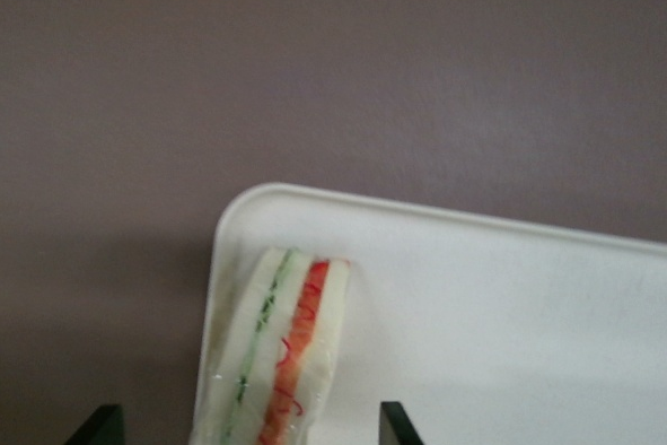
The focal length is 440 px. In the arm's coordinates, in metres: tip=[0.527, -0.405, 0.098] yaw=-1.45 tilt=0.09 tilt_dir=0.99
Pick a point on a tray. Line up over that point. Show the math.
Tray: at (515, 334)
Where the gripper would land: (287, 371)
Gap right in the image ≈ 0.123 m
Gap up in the image ≈ 0.004 m
Image right, in the arm's axes = (cos(yaw), sin(yaw)) = (cos(-1.45), sin(-1.45)) = (0.121, -0.993)
Image up, in the arm's axes = (-sin(yaw), cos(yaw)) = (0.993, 0.121)
Move = gap right × image right + gap up × image up = 0.123 × (0.121, -0.993) + 0.004 × (0.993, 0.121) = (0.019, -0.122) m
Target = tip + move = (0.527, -0.405) + (0.019, -0.122) = (0.546, -0.527) m
Length of the move = √(0.019² + (-0.122)²) = 0.123 m
Lined up before moving (within 0.02 m)? 0.123 ≥ 0.02, so no
